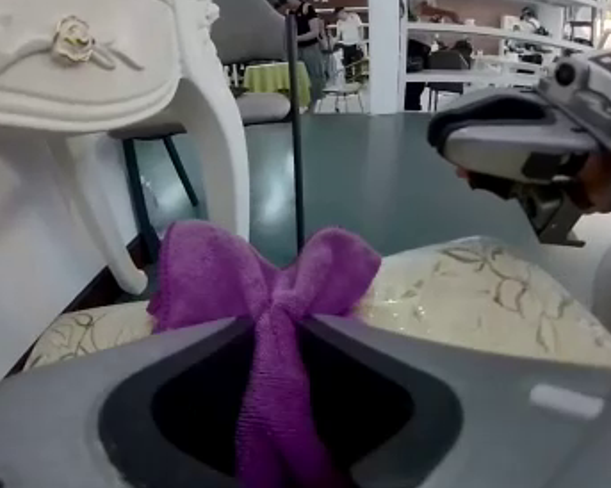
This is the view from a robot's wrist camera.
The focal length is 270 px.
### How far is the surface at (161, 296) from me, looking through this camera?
121 millimetres

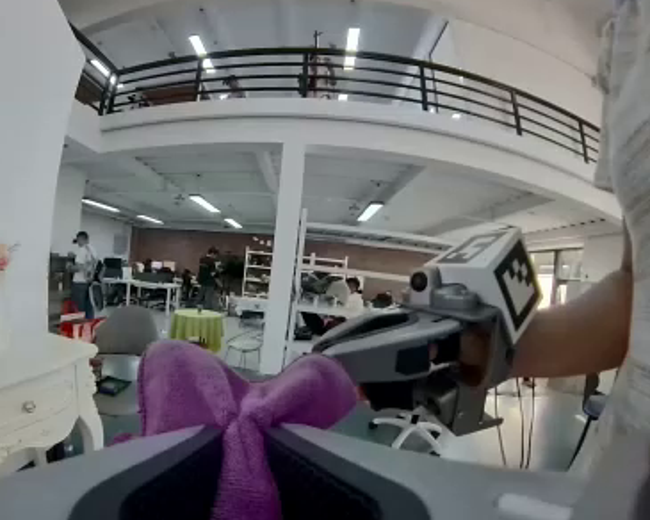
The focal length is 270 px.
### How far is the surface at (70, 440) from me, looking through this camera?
781 millimetres

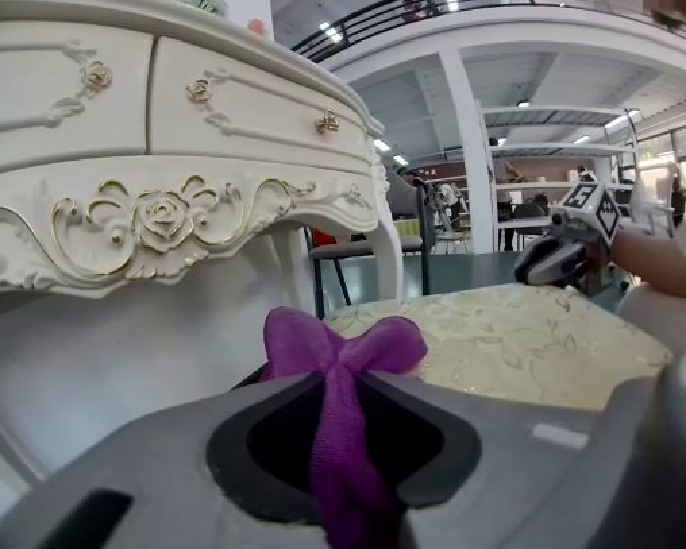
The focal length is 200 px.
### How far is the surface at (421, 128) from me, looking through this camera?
3694 millimetres

